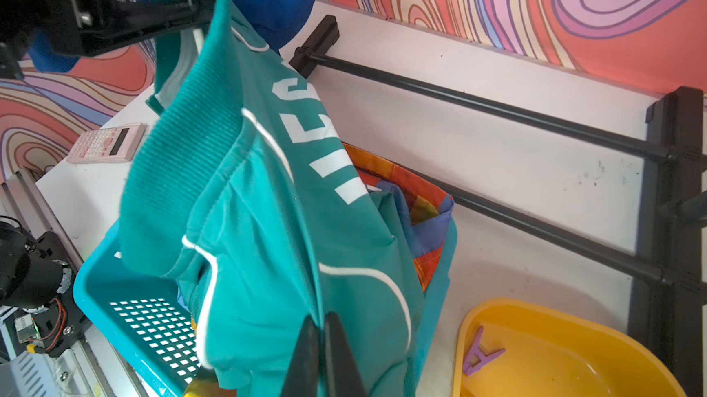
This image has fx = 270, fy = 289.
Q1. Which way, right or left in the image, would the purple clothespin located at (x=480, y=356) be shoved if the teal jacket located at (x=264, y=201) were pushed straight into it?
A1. right

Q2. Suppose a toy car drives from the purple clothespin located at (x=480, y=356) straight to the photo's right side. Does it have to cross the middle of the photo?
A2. no

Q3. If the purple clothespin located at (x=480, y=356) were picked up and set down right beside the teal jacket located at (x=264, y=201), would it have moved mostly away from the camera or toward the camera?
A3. toward the camera

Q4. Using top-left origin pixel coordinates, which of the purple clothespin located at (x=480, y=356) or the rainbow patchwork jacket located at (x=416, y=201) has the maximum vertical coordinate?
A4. the purple clothespin

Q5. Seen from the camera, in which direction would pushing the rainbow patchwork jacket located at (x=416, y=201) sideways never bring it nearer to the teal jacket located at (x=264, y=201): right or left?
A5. right

